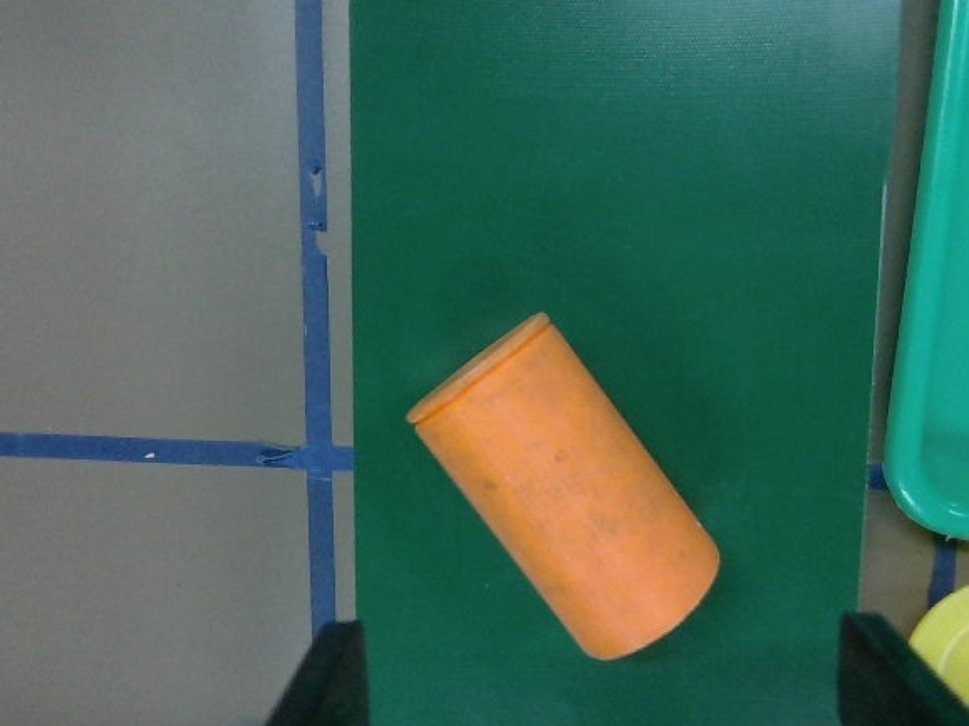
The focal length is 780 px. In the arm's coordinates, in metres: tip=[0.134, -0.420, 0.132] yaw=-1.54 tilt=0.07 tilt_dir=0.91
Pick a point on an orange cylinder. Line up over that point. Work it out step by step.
Orange cylinder: pixel (570, 490)
Going straight down, the gripper lands at: (594, 581)
Gap right in the picture ~ -0.005 m
Gap up in the picture ~ 0.023 m
Picture right, in the arm's axes = (cos(yaw), sin(yaw)) = (cos(-1.54), sin(-1.54)) = (0.031, -1.000)
Picture up, in the arm's axes = (-sin(yaw), cos(yaw)) = (1.000, 0.031)
Move = gap right * picture right + gap up * picture up = -0.005 * (0.031, -1.000) + 0.023 * (1.000, 0.031) = (0.023, 0.006) m
Target = tip + move = (0.134, -0.420) + (0.023, 0.006) = (0.157, -0.414) m
Distance to move = sqrt(0.023**2 + 0.006**2) = 0.024 m
Lined up before the move (within 0.02 m)? 0.024 >= 0.02, so no
